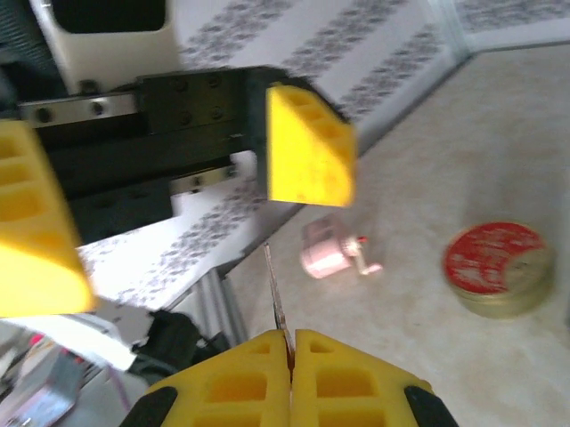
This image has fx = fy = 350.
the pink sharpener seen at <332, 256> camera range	19 inches.
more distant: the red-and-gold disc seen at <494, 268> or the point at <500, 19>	The point at <500, 19>.
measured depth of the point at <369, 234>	21 inches.
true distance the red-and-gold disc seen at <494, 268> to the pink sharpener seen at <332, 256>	8 inches.
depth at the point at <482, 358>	13 inches.
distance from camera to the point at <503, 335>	13 inches.
